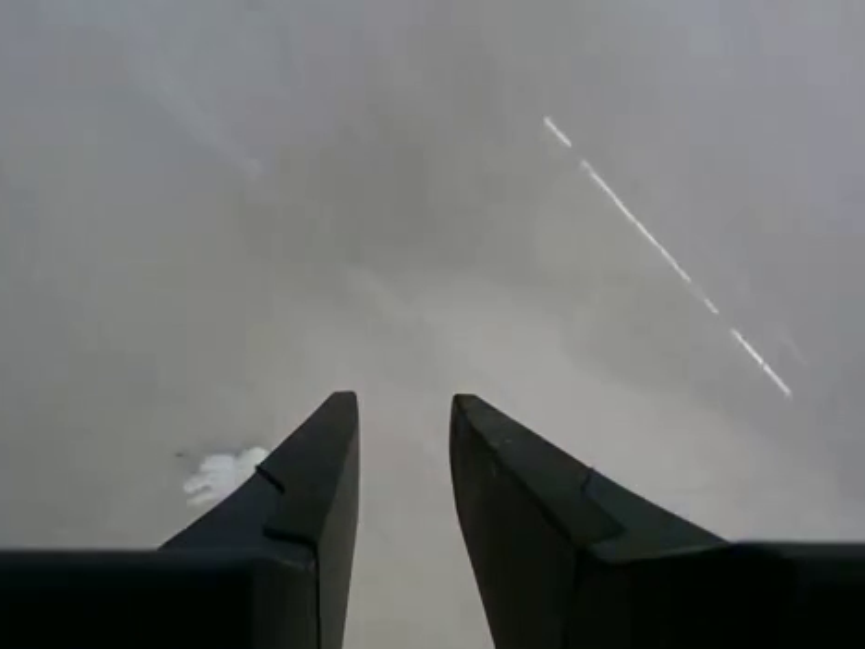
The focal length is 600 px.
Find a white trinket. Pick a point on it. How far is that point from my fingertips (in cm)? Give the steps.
Where the fingertips would meet: pixel (416, 430), depth ≈ 10.9 cm
White trinket: pixel (222, 472), depth ≈ 23.5 cm
Forward = object depth − fingertip depth = 23.5 − 10.9 = 12.6 cm
Right of the fingertips ≈ -6.4 cm
Down from the fingertips ≈ 3.8 cm
Distance = √(forward² + right² + down²) = √(12.6² + (-6.4)² + 3.8²) = 14.6 cm
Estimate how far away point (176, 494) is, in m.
0.241
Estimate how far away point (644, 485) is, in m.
0.233
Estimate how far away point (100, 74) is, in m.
0.196
